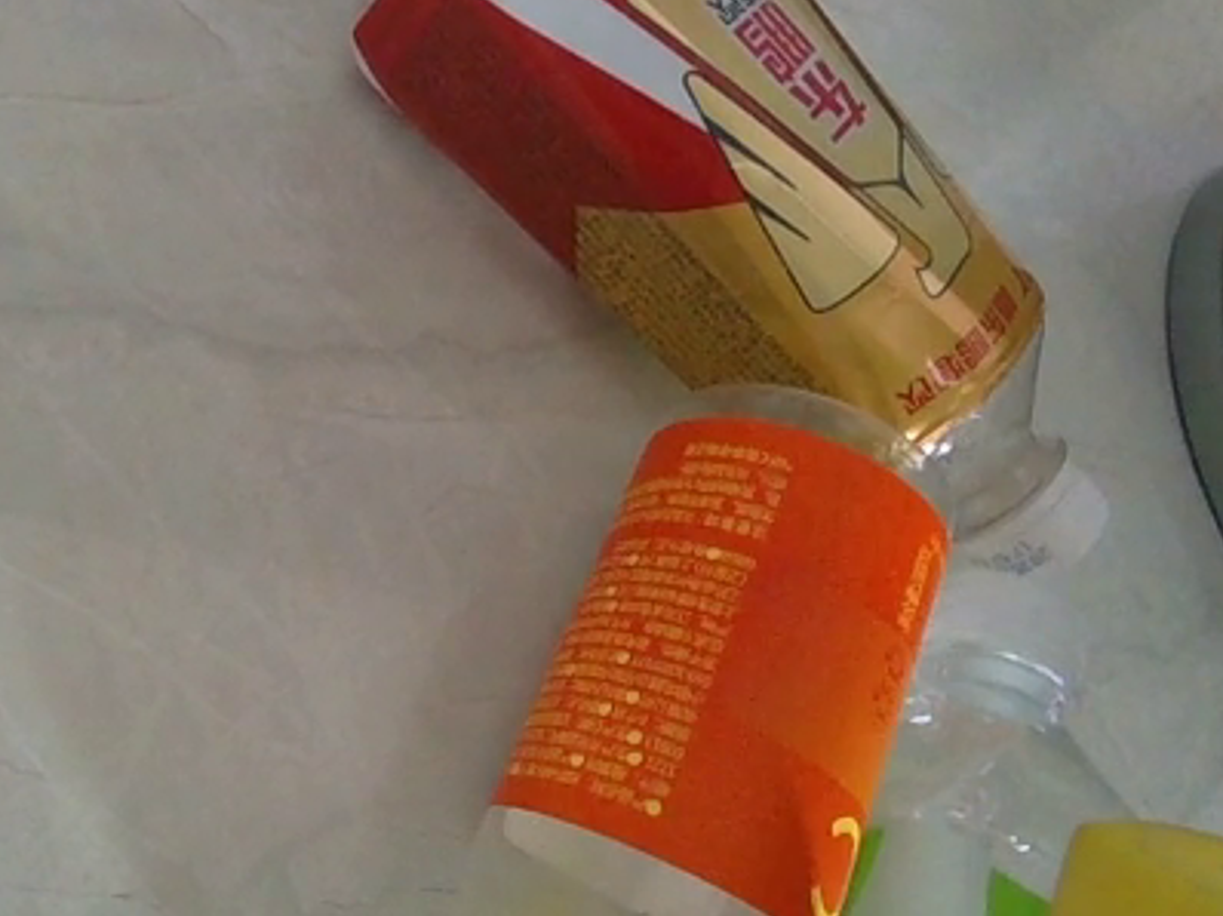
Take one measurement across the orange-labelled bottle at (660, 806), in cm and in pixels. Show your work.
True size ≈ 5.6 cm
Edges: (505, 764), (855, 860)
Size in pixels = sqrt((855 - 505)^2 + (860 - 764)^2) = 363 px
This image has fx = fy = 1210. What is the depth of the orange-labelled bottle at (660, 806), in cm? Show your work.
Distance = focal length * true size / size in pixels = 1210 * 5.6 / 363 = 18.7 cm
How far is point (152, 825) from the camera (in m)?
0.198
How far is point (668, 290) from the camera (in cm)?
23.7
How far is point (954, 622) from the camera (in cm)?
28.4
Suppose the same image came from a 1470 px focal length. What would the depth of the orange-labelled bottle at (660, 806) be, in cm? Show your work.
Distance = focal length * true size / size in pixels = 1470 * 5.6 / 363 = 22.7 cm
